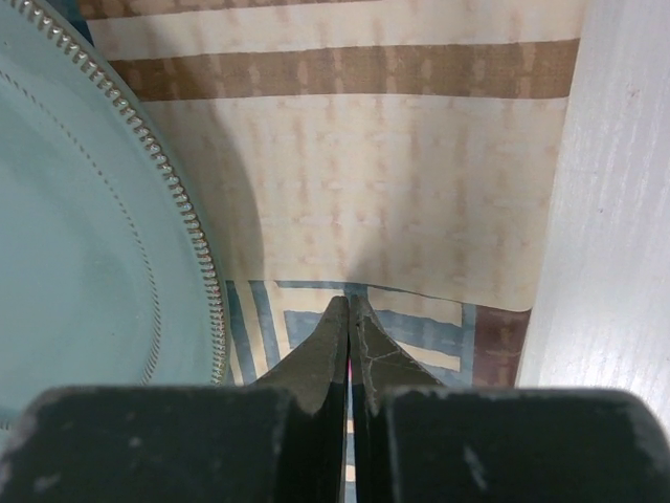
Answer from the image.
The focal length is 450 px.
Operator: Looking at this photo, what's the depth of the spot at (131, 130)?
(A) 6.1 cm
(B) 11.9 cm
Robot: (B)
Operator: which is nearer, the spot at (265, 234) or the spot at (63, 113)
(A) the spot at (63, 113)
(B) the spot at (265, 234)
Robot: (A)
Operator: Which sits further from the lens, the spot at (666, 400) or the spot at (493, 37)?
(A) the spot at (493, 37)
(B) the spot at (666, 400)
Robot: (B)
Operator: How far is the spot at (259, 231) from where the picture was taken?
(A) 15.0 cm
(B) 7.1 cm
Robot: (A)
Operator: camera to the spot at (312, 305) distance pls
(A) 16.0 cm
(B) 8.7 cm
Robot: (A)
Operator: What's the straight distance from the spot at (131, 130) over to the spot at (265, 234)?
(A) 5.0 cm
(B) 3.3 cm
(C) 7.7 cm
Robot: (A)
